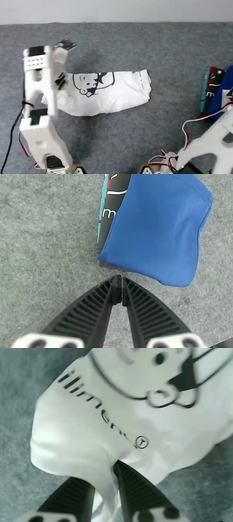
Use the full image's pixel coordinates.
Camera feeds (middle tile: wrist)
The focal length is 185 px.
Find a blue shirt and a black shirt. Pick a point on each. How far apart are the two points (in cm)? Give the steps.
Blue shirt: pixel (159, 221), depth ≈ 26.7 cm
Black shirt: pixel (118, 185), depth ≈ 27.8 cm
Gap across the image ≈ 8.3 cm
Depth gap = 27.8 - 26.7 = 1.1 cm
Straight-line distance = √(gap across the image² + depth gap²) = √(8.3² + 1.1²) = 8.4 cm
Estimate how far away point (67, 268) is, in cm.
29.5
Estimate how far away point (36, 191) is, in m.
0.288
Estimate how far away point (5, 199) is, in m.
0.274
